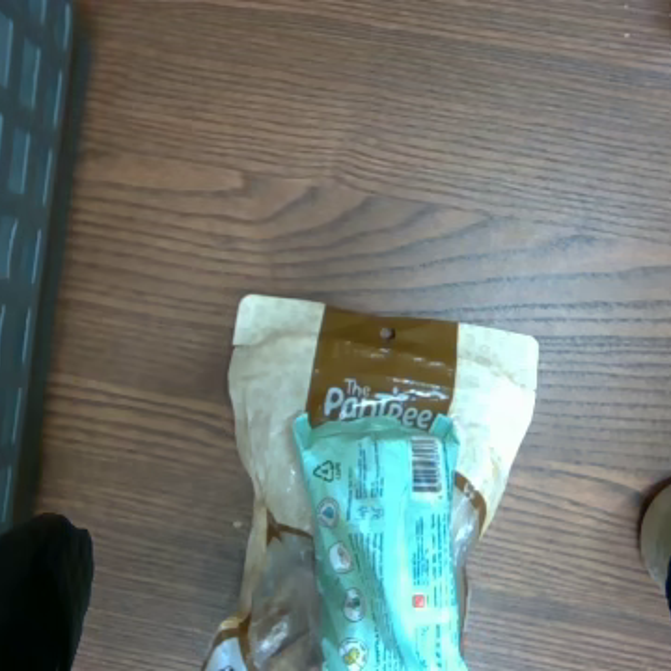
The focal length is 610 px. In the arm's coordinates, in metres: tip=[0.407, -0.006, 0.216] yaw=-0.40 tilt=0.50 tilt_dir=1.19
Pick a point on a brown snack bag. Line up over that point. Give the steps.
Brown snack bag: at (336, 364)
Spot straight below the gripper: (373, 427)
Error right in the image: about -0.018 m
Error up in the image: about 0.028 m
Image right, in the arm's axes = (cos(yaw), sin(yaw)) = (cos(-0.40), sin(-0.40)) = (0.921, -0.389)
Image up, in the arm's axes = (-sin(yaw), cos(yaw)) = (0.389, 0.921)
Move = error right * image right + error up * image up = -0.018 * (0.921, -0.389) + 0.028 * (0.389, 0.921) = (-0.006, 0.033) m
New position = tip + move = (0.407, -0.006) + (-0.006, 0.033) = (0.401, 0.027) m
Length of the move = sqrt((-0.006)^2 + 0.033^2) = 0.034 m
Lined up before the move (within 0.02 m)? 0.034 >= 0.02, so no
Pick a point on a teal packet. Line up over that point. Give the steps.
Teal packet: at (377, 463)
Spot straight below the gripper: (373, 427)
Error right in the image: about 0.002 m
Error up in the image: about -0.014 m
Image right, in the arm's axes = (cos(yaw), sin(yaw)) = (cos(-0.40), sin(-0.40)) = (0.921, -0.389)
Image up, in the arm's axes = (-sin(yaw), cos(yaw)) = (0.389, 0.921)
Move = error right * image right + error up * image up = 0.002 * (0.921, -0.389) + (-0.014) * (0.389, 0.921) = (-0.004, -0.014) m
New position = tip + move = (0.407, -0.006) + (-0.004, -0.014) = (0.403, -0.020) m
Length of the move = sqrt((-0.004)^2 + (-0.014)^2) = 0.015 m
Lined up before the move (within 0.02 m)? 0.015 < 0.02, so yes
